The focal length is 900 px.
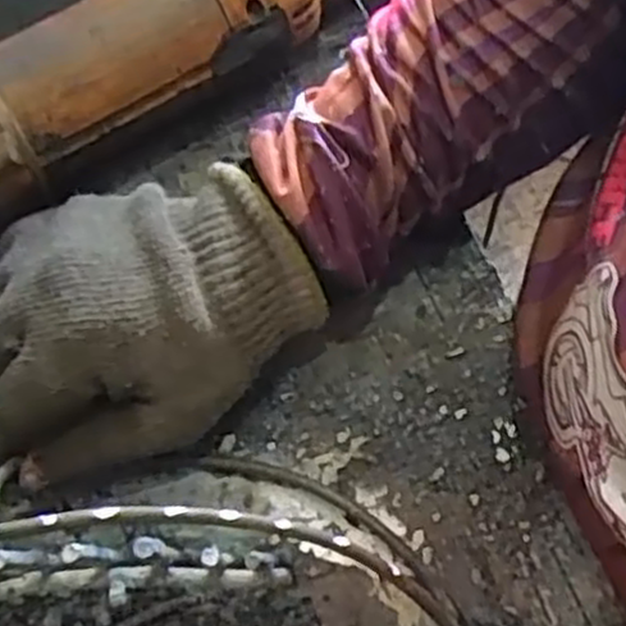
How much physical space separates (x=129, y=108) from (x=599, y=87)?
0.197m

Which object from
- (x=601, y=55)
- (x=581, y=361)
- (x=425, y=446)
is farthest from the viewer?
(x=425, y=446)

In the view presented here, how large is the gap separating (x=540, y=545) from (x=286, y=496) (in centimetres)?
10.0

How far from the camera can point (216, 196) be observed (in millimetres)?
352

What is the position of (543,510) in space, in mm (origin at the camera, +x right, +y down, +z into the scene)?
(89, 75, 356)

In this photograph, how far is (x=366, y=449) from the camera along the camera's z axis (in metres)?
0.374

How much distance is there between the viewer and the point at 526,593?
1.137ft

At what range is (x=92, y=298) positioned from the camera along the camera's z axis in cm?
32.1

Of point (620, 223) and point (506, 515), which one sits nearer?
point (620, 223)

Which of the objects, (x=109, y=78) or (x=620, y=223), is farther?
(x=109, y=78)

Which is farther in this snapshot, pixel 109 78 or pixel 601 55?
pixel 109 78

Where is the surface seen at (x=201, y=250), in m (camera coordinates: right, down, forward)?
(-0.042, -0.024, 0.341)

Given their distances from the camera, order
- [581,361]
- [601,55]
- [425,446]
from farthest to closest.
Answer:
[425,446] > [601,55] > [581,361]

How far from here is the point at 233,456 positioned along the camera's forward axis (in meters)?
0.377

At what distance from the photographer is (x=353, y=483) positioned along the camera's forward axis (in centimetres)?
37.0

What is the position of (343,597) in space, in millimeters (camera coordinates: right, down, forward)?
(12, 107, 355)

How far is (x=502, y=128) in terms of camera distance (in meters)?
0.347

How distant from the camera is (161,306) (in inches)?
12.82

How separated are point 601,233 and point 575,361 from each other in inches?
1.80

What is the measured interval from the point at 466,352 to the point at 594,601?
106 millimetres

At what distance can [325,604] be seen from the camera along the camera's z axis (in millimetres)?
354

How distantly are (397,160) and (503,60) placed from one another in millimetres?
55

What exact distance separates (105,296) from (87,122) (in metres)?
0.098
